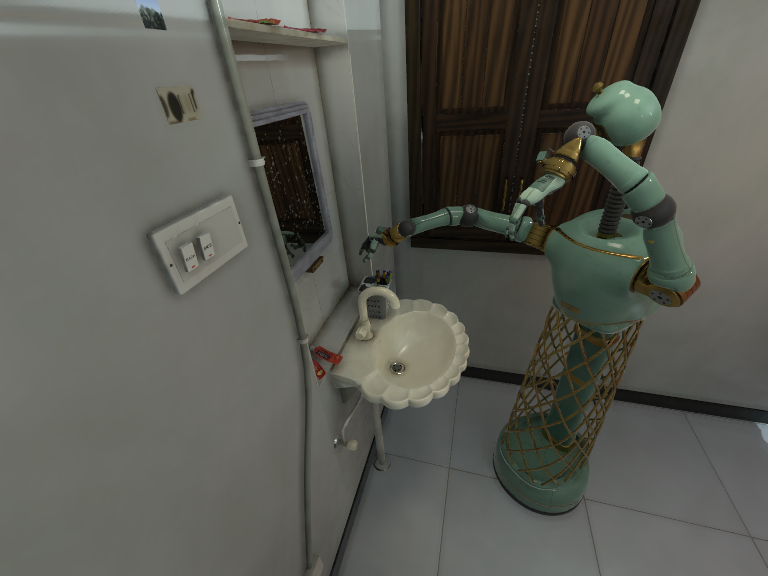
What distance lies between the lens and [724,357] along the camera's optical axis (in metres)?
1.596

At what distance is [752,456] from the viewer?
1.592 metres

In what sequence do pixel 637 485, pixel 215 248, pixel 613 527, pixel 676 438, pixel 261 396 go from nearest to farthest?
pixel 215 248 → pixel 261 396 → pixel 613 527 → pixel 637 485 → pixel 676 438

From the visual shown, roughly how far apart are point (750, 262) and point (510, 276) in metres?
0.916

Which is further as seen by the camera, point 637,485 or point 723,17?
point 637,485

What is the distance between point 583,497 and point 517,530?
0.356 m

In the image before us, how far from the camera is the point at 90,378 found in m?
0.388

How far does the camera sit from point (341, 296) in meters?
1.404

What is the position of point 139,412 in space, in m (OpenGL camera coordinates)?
(-0.335, -0.171, -0.451)

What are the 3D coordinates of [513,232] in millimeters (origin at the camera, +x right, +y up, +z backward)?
(273, 117, -694)

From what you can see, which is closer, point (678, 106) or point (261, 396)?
point (261, 396)

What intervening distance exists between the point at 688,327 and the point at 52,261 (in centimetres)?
217.6

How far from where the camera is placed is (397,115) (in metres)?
1.397

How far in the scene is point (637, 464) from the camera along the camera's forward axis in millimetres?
1597

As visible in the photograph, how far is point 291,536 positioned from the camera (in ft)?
3.022

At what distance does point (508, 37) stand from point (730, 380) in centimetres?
193.6

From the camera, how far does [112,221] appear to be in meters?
0.396

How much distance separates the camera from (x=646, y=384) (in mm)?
1797

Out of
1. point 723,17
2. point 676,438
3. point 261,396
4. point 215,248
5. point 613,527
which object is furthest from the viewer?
point 676,438

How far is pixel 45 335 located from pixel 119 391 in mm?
116

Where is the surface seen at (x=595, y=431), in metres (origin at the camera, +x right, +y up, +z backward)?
(0.809, -0.549, -1.260)

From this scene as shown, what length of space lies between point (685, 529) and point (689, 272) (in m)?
1.363
